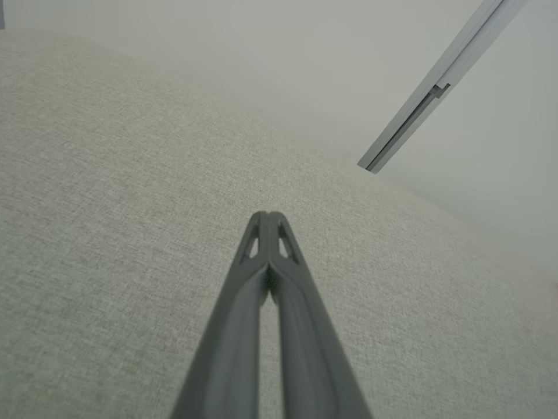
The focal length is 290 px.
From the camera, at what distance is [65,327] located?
138 millimetres

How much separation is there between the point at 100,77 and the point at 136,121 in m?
0.092

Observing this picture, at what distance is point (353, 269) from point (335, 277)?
2.4 cm

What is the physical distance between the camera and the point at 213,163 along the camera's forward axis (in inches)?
10.71

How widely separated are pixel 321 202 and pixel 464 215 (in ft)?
2.295

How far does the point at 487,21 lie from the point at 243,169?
1.993 ft

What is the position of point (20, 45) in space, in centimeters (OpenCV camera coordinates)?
(-28.4, -18.0, 29.0)

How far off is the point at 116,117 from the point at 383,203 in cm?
31.7

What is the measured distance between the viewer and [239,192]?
10.08 inches

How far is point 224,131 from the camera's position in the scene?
12.91 inches

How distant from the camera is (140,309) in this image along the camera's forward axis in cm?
15.8

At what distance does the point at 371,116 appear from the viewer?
0.671 metres

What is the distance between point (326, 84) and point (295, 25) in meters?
0.140

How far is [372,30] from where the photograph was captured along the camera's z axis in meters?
0.565

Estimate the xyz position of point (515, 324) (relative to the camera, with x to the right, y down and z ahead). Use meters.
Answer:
(0.252, 0.123, 0.300)

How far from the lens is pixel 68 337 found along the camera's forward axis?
0.448ft

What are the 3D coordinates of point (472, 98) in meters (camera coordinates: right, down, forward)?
(0.433, -0.249, 0.618)

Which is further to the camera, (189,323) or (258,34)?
(258,34)

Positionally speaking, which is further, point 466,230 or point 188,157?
point 466,230

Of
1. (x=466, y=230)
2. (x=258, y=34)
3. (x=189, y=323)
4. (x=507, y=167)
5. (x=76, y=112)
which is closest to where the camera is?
(x=189, y=323)

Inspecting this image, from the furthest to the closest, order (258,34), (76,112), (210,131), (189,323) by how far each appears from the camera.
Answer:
(258,34), (210,131), (76,112), (189,323)

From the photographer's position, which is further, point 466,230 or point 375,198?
point 466,230

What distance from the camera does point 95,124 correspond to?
0.242 metres
